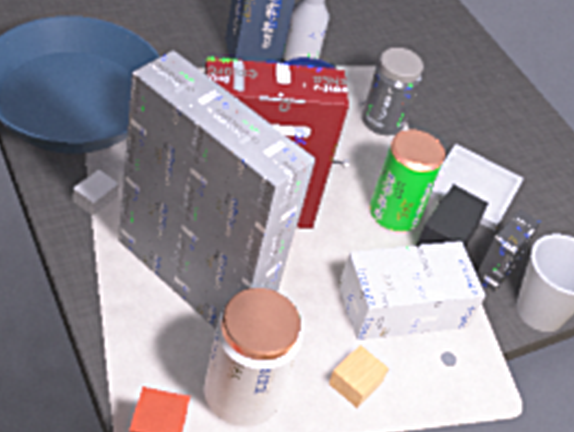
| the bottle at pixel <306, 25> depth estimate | 135cm. |
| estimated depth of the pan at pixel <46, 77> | 132cm. |
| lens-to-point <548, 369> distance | 202cm. |
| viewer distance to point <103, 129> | 128cm. |
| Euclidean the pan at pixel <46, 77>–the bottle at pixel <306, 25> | 36cm. |
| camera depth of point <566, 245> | 118cm. |
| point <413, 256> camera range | 115cm. |
